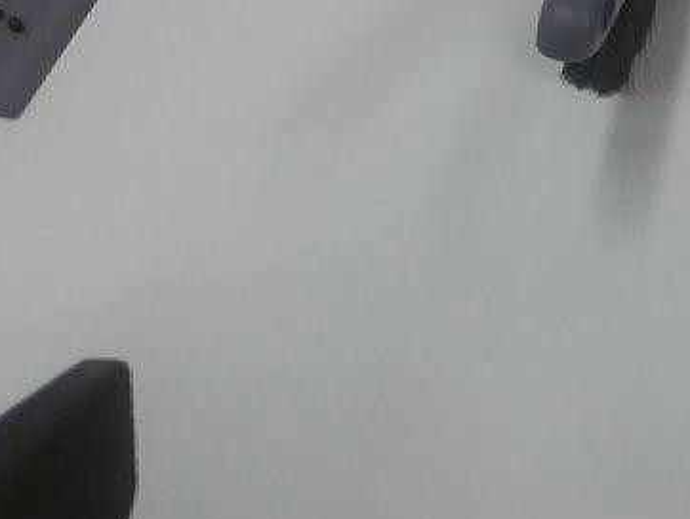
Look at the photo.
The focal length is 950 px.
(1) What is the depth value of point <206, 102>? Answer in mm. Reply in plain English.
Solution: I'd estimate 536 mm.
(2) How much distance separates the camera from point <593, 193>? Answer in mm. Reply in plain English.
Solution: The depth is 483 mm.
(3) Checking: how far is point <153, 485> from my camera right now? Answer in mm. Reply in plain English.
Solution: The camera is 395 mm from point <153, 485>.
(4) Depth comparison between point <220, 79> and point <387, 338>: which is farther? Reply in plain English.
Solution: Farther: point <220, 79>
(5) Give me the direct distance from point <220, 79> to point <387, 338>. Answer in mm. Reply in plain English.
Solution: Approximately 202 mm.
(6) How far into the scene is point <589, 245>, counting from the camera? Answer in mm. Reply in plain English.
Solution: Approximately 462 mm.
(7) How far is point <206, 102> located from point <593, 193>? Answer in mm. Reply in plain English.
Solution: It's about 218 mm.
